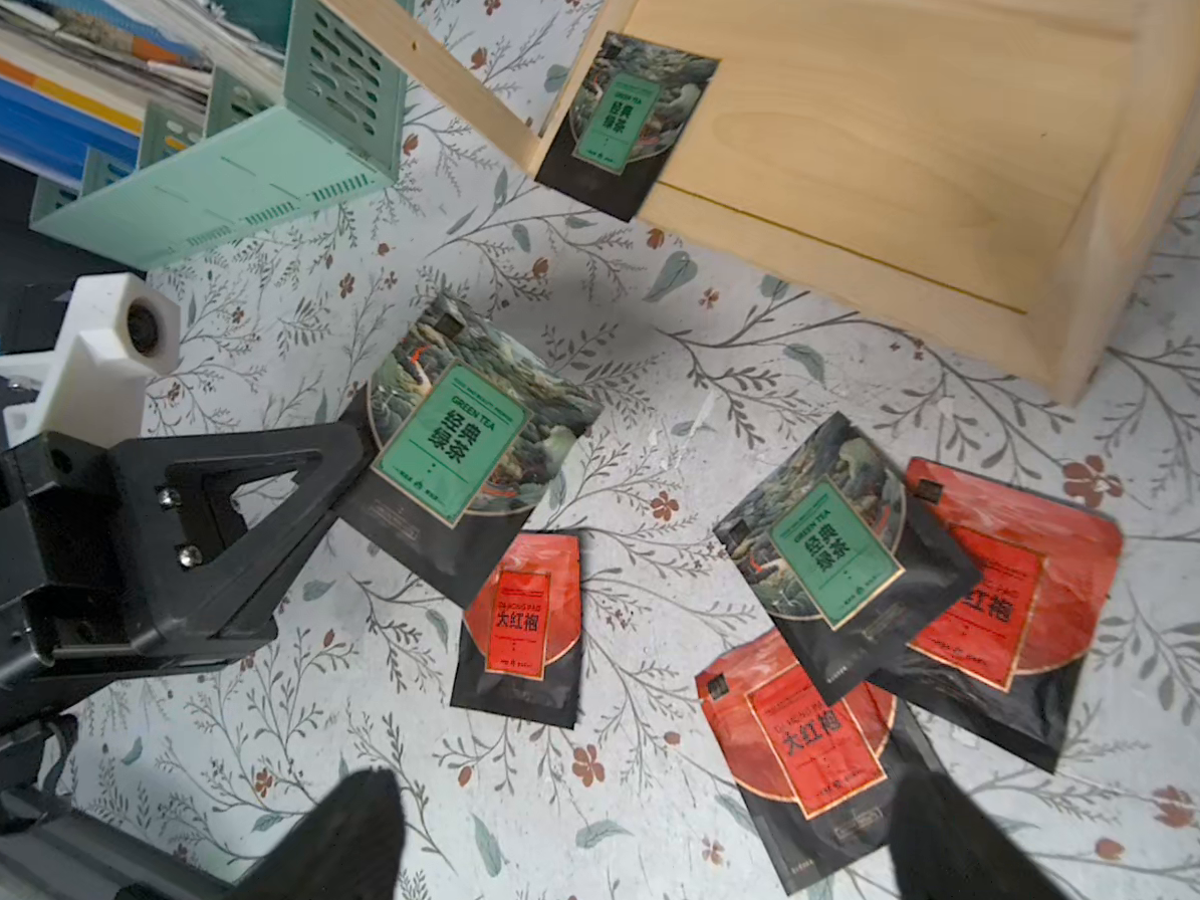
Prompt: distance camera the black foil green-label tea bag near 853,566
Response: About 11.2 in.

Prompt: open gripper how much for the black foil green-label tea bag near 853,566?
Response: About 3.0 in.

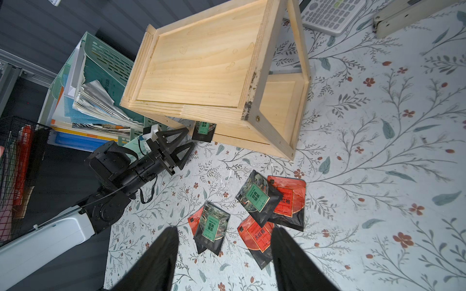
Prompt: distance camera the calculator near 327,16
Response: About 14.7 in.

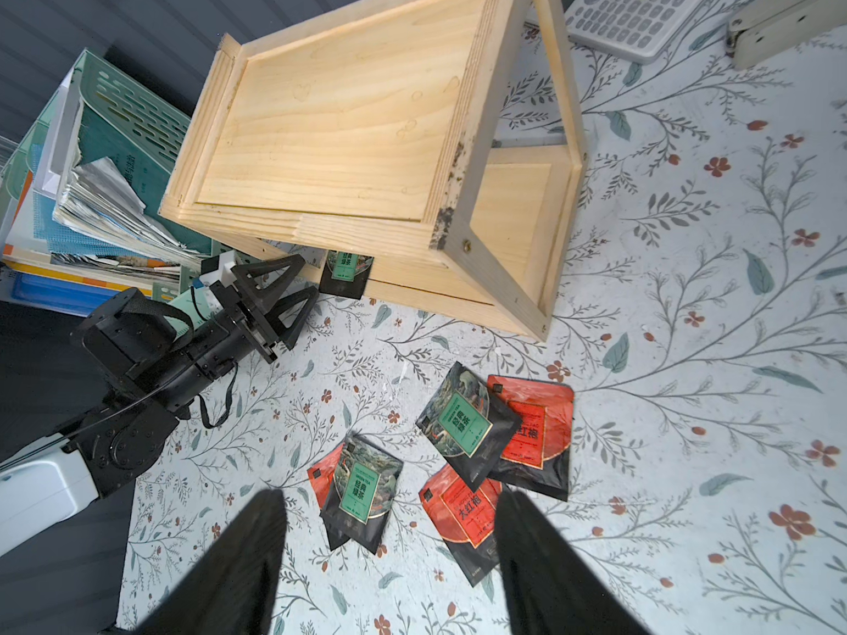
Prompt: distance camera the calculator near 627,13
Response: About 14.9 in.

